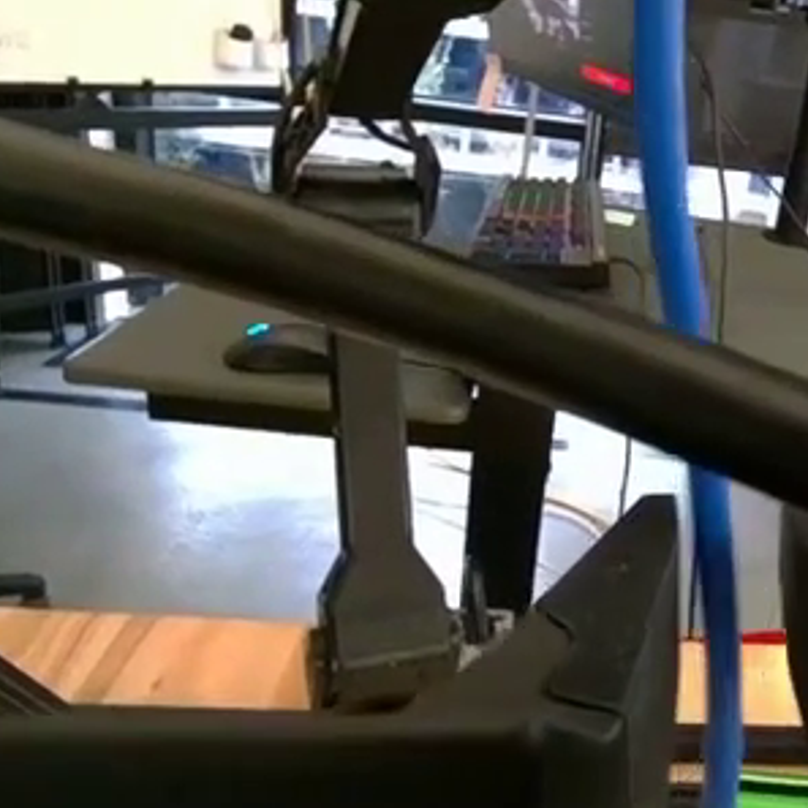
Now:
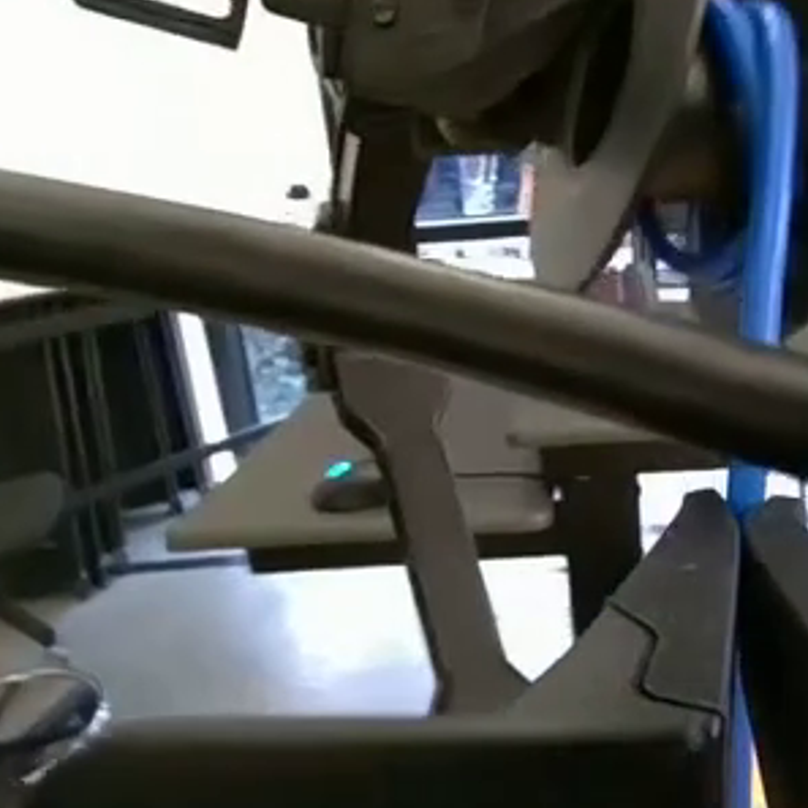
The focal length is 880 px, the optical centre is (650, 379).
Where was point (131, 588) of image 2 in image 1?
[2, 414]
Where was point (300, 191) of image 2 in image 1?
[243, 32]
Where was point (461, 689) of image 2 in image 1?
[361, 562]
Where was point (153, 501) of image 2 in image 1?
[35, 329]
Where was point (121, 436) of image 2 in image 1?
[7, 257]
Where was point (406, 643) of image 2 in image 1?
[286, 515]
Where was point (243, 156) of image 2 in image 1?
out of view
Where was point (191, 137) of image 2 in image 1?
out of view
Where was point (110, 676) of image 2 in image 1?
out of view
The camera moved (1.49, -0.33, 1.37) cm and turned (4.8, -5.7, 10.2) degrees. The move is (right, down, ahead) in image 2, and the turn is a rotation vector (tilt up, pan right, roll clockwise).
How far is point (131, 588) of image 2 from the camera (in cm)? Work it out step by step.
Match in image 1: (2, 414)
Lens distortion: too large to triangulate
Depth ≈ 246.7 cm
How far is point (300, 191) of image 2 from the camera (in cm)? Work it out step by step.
Match in image 1: (243, 32)
Lens distortion: small
With the camera's turn undone = (243, 32) rotated by (-4.8, 5.7, -10.2) degrees = (309, 191)
Shift in x = 309 - 300 = 9 px, too small to triangulate
Depth ≈ 288.2 cm
